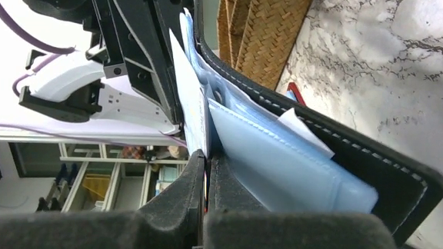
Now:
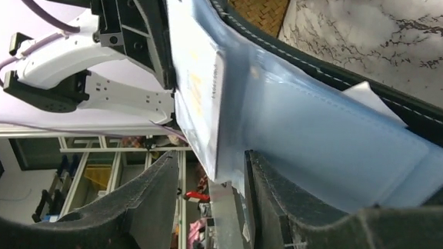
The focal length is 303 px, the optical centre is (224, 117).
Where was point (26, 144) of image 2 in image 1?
[26, 151]
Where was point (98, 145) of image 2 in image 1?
[98, 155]
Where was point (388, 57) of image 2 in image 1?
[395, 71]
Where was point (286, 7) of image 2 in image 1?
[300, 26]
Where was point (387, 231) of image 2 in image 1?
on the gripper
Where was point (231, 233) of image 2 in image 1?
hidden
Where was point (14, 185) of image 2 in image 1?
[11, 192]
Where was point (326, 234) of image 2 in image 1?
on the gripper
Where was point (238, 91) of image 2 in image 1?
moved
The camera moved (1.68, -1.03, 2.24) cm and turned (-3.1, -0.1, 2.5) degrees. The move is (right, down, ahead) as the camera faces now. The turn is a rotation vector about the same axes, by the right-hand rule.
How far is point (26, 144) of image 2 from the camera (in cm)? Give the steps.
Match in image 1: (26, 151)
Lens distortion: small
Corrected for the turn = (26, 151) rotated by (3.1, 0.1, -2.5) degrees = (29, 143)
Disparity in x = 29 - 26 = 3 px, too small to triangulate
Depth by eye ≈ 314.6 cm
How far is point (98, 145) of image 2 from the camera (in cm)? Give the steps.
Match in image 1: (98, 155)
Lens distortion: small
Corrected for the turn = (98, 155) rotated by (3.1, 0.1, -2.5) degrees = (101, 144)
Disparity in x = 101 - 98 = 3 px, too small to triangulate
Depth by eye ≈ 302.2 cm
